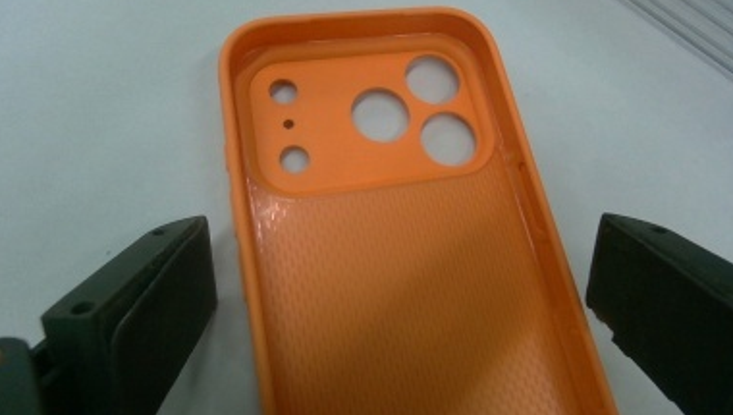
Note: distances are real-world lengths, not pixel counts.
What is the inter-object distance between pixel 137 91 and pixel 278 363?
82 mm

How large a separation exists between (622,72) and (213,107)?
13.3 centimetres

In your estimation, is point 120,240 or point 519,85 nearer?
point 120,240

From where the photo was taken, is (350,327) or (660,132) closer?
(350,327)

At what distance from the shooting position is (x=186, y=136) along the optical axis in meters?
0.111

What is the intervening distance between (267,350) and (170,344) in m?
0.030

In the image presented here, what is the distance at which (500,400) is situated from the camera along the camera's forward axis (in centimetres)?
9.9

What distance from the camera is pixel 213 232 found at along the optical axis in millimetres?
104

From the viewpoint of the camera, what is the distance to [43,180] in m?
0.101

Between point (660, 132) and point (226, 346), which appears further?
point (660, 132)

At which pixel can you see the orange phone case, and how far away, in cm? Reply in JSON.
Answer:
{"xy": [404, 255], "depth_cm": 10.7}

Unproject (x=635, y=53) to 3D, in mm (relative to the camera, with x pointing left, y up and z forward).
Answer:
(-94, 54, 146)

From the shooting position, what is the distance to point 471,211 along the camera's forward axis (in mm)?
114

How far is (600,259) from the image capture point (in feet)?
0.290

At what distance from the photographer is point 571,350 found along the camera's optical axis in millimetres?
104

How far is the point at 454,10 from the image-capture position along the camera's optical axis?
12.2 cm

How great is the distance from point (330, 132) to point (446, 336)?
6.1 centimetres

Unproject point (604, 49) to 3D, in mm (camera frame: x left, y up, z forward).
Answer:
(-82, 54, 144)
